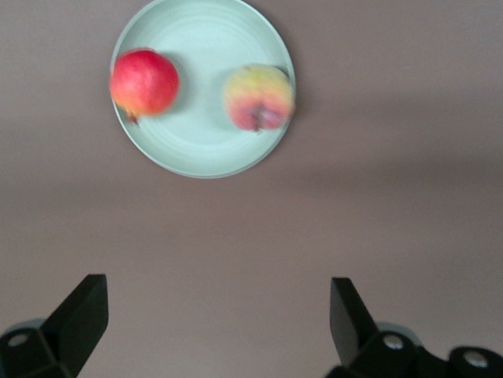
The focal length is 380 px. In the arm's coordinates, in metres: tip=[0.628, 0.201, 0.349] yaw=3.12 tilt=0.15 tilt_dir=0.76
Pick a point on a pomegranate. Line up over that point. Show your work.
Pomegranate: at (144, 79)
Going straight down, the gripper lands at: (264, 135)
Offset right in the picture ≈ -0.131 m
Offset up in the picture ≈ 0.073 m
Picture right, in the arm's axes = (cos(yaw), sin(yaw)) = (cos(3.12), sin(3.12)) = (-1.000, 0.022)
Picture up, in the arm's axes = (-sin(yaw), cos(yaw)) = (-0.022, -1.000)
Move = offset right × picture right + offset up × picture up = -0.131 × (-1.000, 0.022) + 0.073 × (-0.022, -1.000) = (0.129, -0.076) m
Target = tip + move = (0.628, 0.201) + (0.129, -0.076) = (0.757, 0.125) m
Length of the move = √(0.129² + (-0.076)²) = 0.150 m
Lined up before the move (within 0.02 m)? 0.150 ≥ 0.02, so no
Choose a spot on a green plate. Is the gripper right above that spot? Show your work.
Green plate: at (209, 32)
Going straight down, the gripper lands at: (264, 135)
Offset right in the picture ≈ -0.068 m
Offset up in the picture ≈ 0.127 m
Picture right, in the arm's axes = (cos(yaw), sin(yaw)) = (cos(3.12), sin(3.12)) = (-1.000, 0.022)
Picture up, in the arm's axes = (-sin(yaw), cos(yaw)) = (-0.022, -1.000)
Move = offset right × picture right + offset up × picture up = -0.068 × (-1.000, 0.022) + 0.127 × (-0.022, -1.000) = (0.065, -0.128) m
Target = tip + move = (0.628, 0.201) + (0.065, -0.128) = (0.693, 0.073) m
Length of the move = √(0.065² + (-0.128)²) = 0.144 m
Lined up (within 0.02 m)? 0.144 ≥ 0.02, so no
